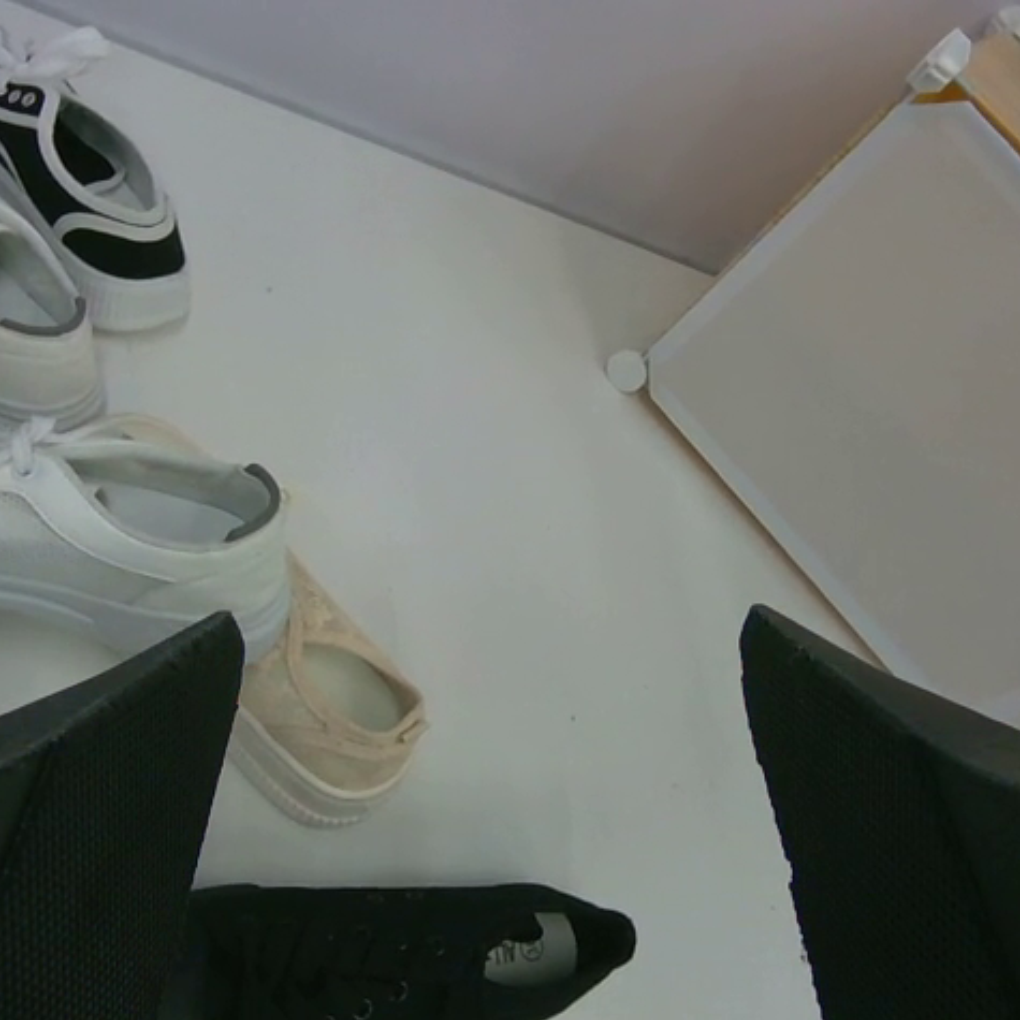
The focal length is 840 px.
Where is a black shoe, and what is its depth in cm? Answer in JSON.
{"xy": [406, 945], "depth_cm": 37.2}
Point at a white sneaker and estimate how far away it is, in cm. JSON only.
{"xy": [31, 516], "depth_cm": 31.5}
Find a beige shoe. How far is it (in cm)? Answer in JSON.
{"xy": [321, 720], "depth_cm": 38.7}
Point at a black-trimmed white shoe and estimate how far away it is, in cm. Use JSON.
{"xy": [41, 151], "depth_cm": 45.7}
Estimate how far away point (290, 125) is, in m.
0.689
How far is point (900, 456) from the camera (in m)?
0.620
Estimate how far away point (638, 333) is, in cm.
77.3
